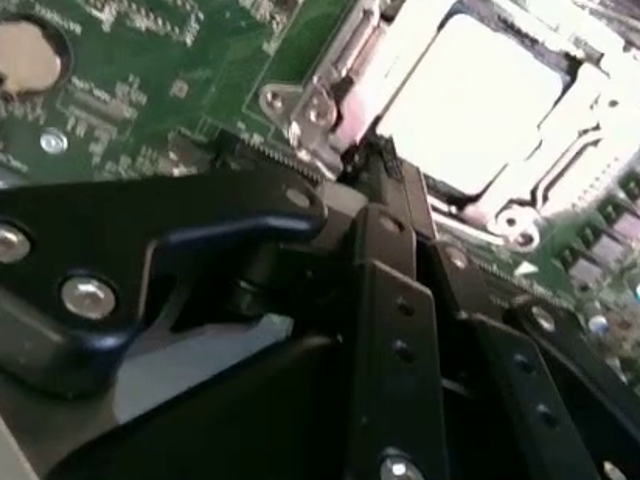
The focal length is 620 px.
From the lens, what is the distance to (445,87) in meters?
0.169

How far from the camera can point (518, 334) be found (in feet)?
0.341

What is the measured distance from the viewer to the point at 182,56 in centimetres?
17.5

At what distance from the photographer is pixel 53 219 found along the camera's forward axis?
0.272 ft

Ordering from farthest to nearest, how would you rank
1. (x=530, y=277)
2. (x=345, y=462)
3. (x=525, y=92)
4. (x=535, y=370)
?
(x=530, y=277) → (x=525, y=92) → (x=535, y=370) → (x=345, y=462)

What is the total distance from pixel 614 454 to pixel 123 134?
0.156 m

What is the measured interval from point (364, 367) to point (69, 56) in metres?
0.141

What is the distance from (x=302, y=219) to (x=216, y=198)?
1.6 cm

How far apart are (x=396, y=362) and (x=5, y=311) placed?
0.157ft

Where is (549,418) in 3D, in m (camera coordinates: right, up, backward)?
(0.032, -0.025, -0.086)

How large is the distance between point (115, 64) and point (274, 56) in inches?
1.81

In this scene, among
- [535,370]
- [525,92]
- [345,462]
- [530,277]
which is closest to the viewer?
[345,462]

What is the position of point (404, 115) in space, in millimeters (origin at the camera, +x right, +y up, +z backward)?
(24, 36, -174)

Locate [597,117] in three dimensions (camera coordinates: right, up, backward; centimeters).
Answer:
(8.1, 3.6, -17.6)

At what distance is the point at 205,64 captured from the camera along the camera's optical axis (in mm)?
176

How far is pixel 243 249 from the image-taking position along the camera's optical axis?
108mm

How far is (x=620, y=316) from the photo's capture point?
222 mm

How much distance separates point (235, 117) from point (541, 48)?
0.090 m

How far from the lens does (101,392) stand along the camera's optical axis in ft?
0.253

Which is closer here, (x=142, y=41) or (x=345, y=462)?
(x=345, y=462)

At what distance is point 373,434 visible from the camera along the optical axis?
0.069 m

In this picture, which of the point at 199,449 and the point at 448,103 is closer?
the point at 199,449

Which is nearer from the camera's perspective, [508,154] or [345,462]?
[345,462]
